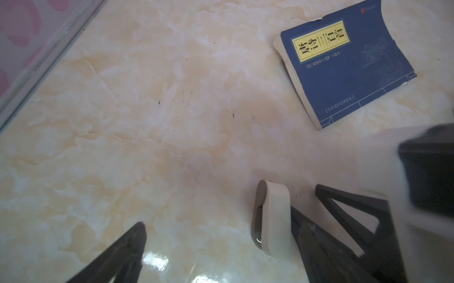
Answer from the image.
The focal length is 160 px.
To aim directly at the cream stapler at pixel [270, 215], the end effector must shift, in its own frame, down.
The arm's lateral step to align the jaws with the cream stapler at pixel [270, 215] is 1.8 inches right.
